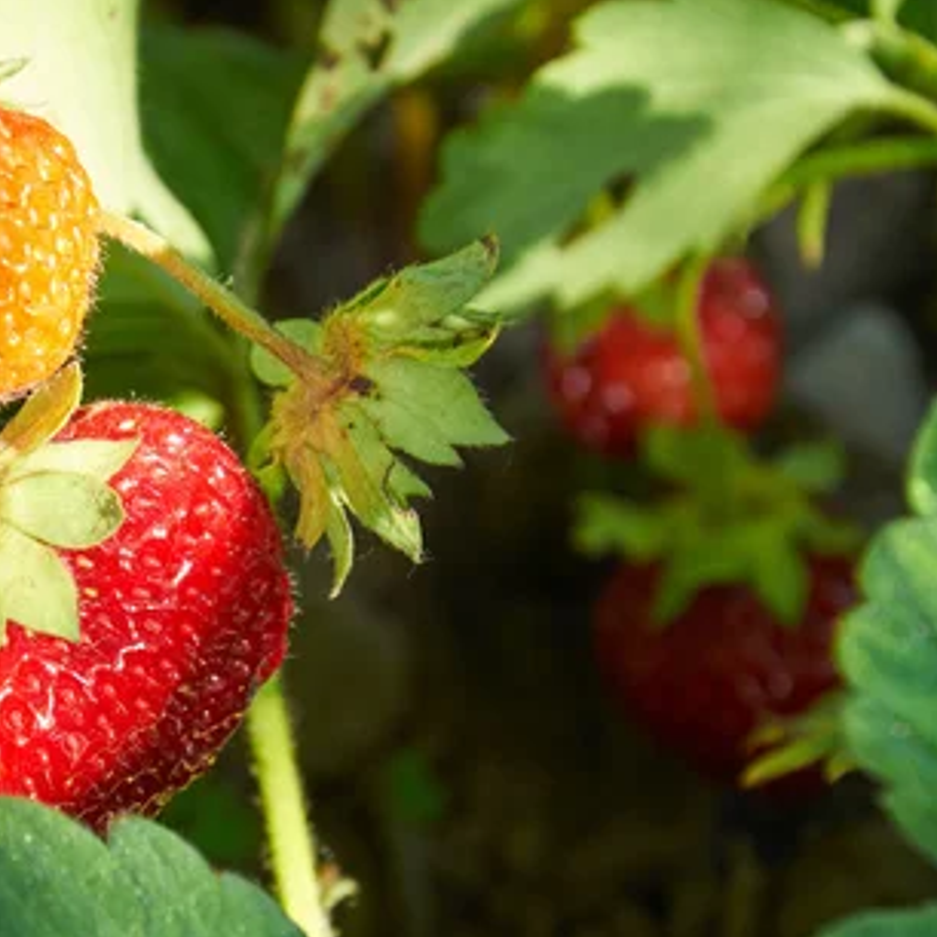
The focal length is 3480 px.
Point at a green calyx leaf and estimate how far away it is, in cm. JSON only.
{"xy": [381, 402], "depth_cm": 22.2}
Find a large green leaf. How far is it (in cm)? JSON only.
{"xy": [650, 130], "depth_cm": 29.2}
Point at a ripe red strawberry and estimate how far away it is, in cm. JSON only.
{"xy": [124, 656], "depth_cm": 22.2}
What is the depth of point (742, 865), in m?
0.34
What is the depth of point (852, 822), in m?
0.34
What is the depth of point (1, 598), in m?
0.21
